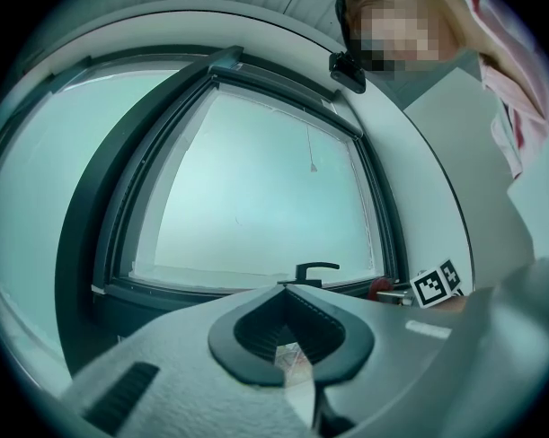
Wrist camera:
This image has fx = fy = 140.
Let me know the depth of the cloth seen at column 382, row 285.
10.5 inches.

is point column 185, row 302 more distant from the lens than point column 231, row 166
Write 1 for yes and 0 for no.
0

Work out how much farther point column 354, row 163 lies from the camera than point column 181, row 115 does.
13.1 inches.

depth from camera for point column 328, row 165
21.3 inches.

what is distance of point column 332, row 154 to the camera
23.0 inches.

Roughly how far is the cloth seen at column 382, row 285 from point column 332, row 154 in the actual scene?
22.7 inches.

